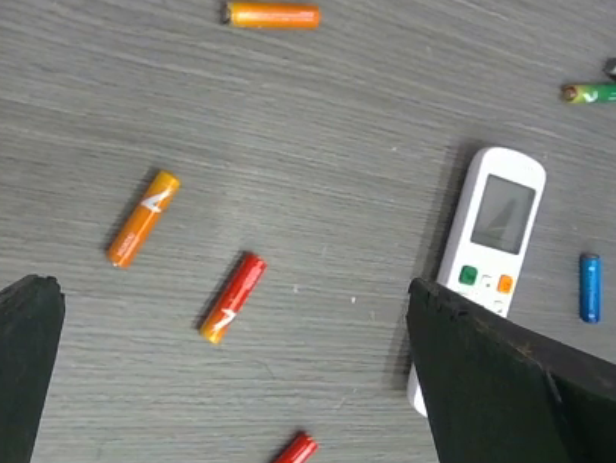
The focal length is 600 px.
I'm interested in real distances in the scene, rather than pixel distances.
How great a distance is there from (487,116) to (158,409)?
0.225m

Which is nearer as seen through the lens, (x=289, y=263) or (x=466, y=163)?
(x=289, y=263)

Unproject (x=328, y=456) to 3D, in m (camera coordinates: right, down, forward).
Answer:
(0.010, 0.117, 0.315)

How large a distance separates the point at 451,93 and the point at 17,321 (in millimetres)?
254

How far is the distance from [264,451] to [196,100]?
0.565ft

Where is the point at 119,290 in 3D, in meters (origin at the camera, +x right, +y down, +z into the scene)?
(-0.080, 0.025, 0.245)

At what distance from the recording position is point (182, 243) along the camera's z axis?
255mm

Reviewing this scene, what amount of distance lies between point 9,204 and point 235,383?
0.130m

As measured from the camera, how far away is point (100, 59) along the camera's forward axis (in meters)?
0.225

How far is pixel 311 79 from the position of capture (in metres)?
0.272

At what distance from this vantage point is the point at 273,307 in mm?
283

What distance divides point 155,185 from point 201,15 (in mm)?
73

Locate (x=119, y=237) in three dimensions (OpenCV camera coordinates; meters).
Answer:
(-0.077, 0.002, 0.235)

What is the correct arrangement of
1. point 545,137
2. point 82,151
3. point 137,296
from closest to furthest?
1. point 82,151
2. point 137,296
3. point 545,137

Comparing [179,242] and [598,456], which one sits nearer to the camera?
[598,456]

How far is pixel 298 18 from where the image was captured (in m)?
0.254

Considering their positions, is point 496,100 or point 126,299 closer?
point 126,299

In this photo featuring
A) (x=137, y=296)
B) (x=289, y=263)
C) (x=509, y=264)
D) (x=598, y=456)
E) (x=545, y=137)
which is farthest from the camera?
(x=545, y=137)

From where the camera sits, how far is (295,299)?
0.288 metres

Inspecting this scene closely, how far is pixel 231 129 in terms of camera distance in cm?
25.7

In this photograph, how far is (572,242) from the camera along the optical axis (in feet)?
1.243

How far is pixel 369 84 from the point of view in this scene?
288 mm

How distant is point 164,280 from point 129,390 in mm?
51
